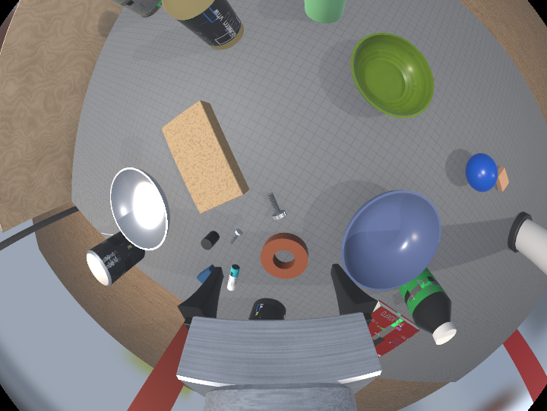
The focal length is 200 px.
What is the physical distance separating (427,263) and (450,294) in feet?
0.645

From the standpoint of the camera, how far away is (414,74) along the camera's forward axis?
0.177 m

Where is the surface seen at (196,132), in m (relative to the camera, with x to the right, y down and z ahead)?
(-0.097, -0.092, 0.233)

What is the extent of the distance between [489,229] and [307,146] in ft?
1.253

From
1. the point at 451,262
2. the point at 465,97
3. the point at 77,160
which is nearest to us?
the point at 465,97

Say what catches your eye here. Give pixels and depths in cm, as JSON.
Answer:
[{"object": "bottle", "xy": [429, 306], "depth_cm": 17.9}, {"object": "box", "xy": [204, 157], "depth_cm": 24.1}, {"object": "cap", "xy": [210, 240], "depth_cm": 28.1}, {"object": "bolt", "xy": [276, 207], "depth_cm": 26.5}, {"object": "bowl", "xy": [390, 240], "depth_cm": 26.0}, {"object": "battery", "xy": [233, 277], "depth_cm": 31.1}]

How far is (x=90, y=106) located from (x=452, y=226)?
73.6cm

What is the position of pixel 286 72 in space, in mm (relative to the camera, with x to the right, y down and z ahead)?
(16, -169, 221)

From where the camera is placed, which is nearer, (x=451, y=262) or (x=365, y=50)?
(x=365, y=50)

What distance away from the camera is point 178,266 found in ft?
1.136

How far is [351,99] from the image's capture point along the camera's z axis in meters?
0.218

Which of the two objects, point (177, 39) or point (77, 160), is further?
point (77, 160)

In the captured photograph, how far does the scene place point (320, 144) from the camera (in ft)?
0.797

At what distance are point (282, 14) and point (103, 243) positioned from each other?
46.5cm

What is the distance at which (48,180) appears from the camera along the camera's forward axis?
0.897 ft

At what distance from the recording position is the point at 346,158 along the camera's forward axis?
24.3 cm

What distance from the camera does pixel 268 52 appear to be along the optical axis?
21.4 cm

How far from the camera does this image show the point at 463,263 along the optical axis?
25.2cm
